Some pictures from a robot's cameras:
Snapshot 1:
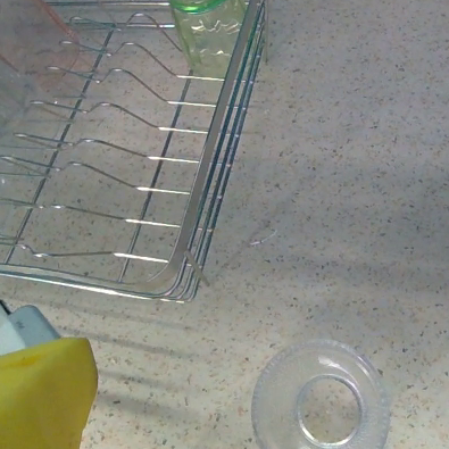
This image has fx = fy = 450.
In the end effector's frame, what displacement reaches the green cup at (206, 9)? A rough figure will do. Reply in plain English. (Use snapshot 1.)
0.06 metres to the left, 0.05 metres up and 0.32 metres forward in the hand's frame.

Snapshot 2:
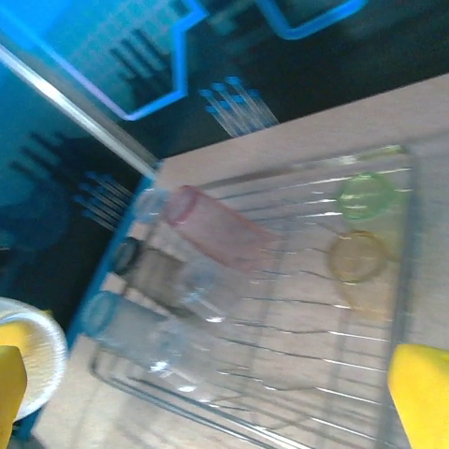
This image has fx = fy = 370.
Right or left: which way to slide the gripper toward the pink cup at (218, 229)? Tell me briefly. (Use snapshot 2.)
Right, I think.

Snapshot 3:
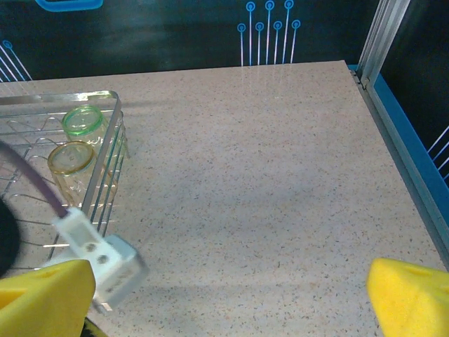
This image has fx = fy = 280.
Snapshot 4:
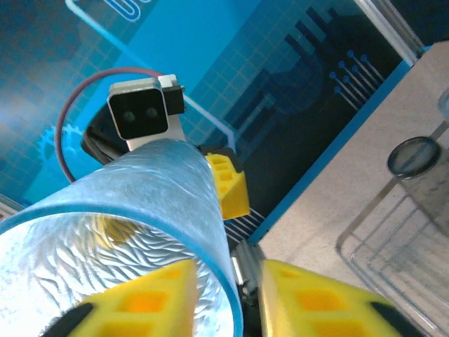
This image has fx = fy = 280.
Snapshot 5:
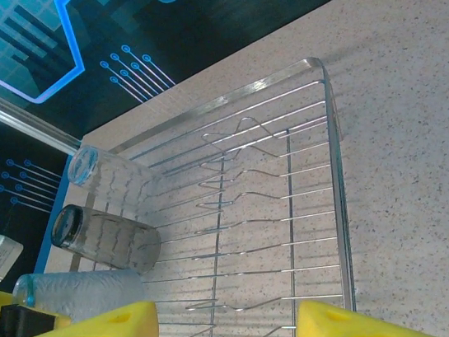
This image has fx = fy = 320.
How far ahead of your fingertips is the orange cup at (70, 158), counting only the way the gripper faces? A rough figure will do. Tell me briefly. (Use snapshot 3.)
It's 0.25 metres.

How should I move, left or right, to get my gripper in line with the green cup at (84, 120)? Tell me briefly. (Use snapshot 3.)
I'd say left.

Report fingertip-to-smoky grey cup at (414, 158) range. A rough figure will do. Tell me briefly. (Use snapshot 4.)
Looks like 0.33 metres.

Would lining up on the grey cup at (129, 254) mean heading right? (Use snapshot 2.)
no

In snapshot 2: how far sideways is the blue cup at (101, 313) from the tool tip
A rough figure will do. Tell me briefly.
0.13 metres to the left or so.

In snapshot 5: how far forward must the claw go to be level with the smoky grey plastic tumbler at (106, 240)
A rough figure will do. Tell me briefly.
About 0.30 metres along the axis.

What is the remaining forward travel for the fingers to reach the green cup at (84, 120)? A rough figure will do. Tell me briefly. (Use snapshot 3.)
0.30 metres in the pointing direction.

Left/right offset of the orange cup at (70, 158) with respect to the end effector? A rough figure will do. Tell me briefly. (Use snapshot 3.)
0.20 metres to the left.

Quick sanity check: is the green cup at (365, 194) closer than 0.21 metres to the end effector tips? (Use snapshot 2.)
no

